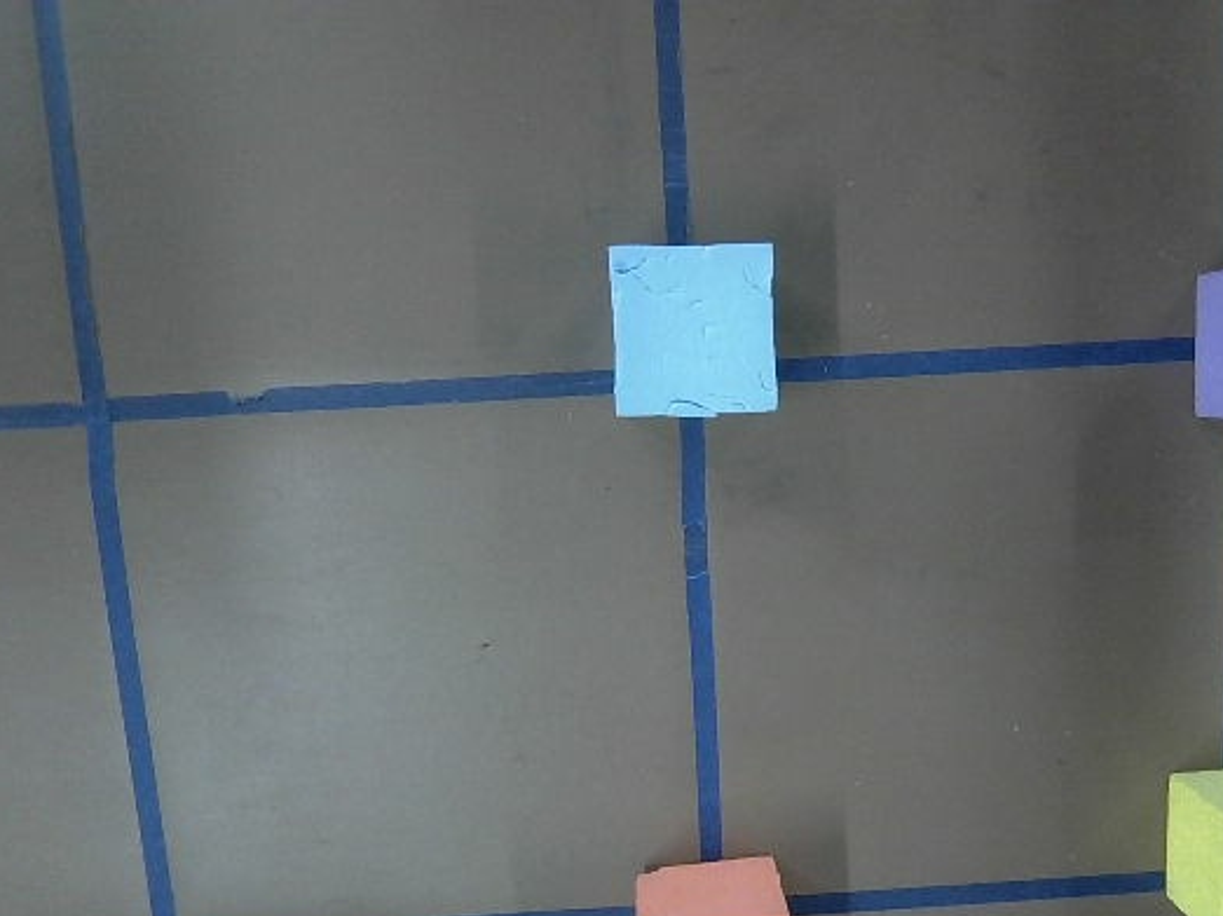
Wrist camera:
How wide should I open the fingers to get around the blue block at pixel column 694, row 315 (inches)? Close to 2.2 inches.
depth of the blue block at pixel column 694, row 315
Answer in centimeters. 39.1 centimeters from the camera.
